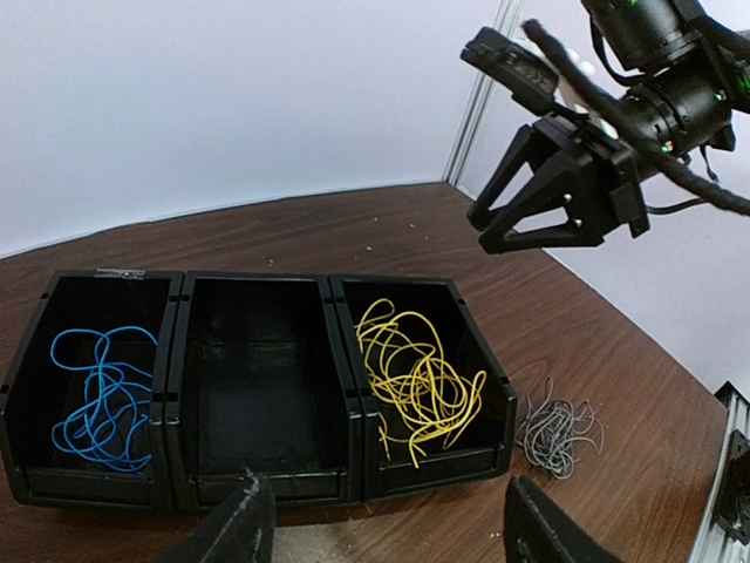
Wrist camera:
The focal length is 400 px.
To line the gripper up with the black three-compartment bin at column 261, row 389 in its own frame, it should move 107 millimeters to the left and 119 millimeters down.
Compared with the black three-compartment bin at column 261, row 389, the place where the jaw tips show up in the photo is lower.
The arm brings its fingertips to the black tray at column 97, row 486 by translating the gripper 179 millimeters to the left, 95 millimeters down and 50 millimeters forward.
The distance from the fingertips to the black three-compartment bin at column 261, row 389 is 250 millimeters.
